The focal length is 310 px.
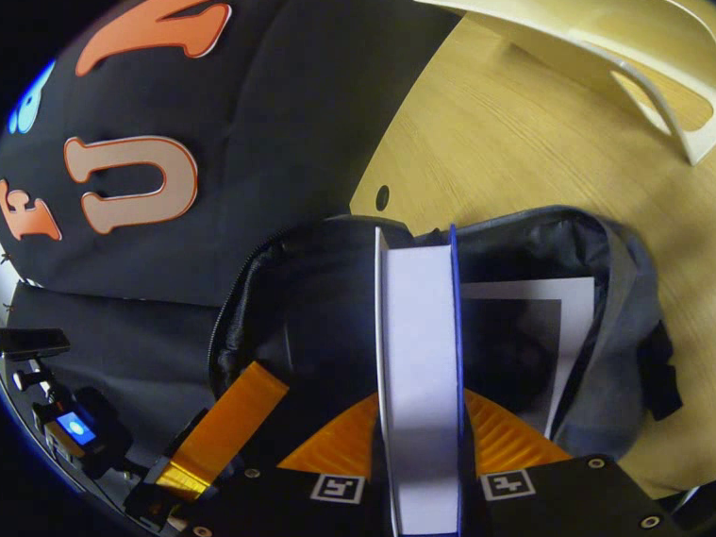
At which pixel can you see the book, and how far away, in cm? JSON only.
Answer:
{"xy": [420, 380], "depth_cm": 11.6}

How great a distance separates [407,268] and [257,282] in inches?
4.39

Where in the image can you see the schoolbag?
[617,322]

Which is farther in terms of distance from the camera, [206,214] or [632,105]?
[206,214]

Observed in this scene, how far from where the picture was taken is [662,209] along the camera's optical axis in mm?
129

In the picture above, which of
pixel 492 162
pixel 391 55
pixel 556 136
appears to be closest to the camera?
pixel 556 136

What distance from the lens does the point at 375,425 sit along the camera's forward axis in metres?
0.109

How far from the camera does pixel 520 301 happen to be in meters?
0.229

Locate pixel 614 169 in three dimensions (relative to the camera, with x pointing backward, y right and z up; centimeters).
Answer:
(-16.5, 19.9, 9.4)

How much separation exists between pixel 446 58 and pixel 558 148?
1.019ft

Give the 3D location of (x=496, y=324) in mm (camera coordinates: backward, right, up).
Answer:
(-252, 125, -58)

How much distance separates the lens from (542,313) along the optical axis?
0.206 metres

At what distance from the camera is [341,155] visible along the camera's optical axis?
1.959 feet

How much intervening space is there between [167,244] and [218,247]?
14.3 centimetres

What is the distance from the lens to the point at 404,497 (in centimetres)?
9.8

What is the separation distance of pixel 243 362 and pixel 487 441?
0.162 meters

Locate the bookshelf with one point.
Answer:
[591,11]

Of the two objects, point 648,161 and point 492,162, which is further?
point 492,162

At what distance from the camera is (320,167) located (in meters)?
0.610

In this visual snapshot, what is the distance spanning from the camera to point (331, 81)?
42.5 centimetres
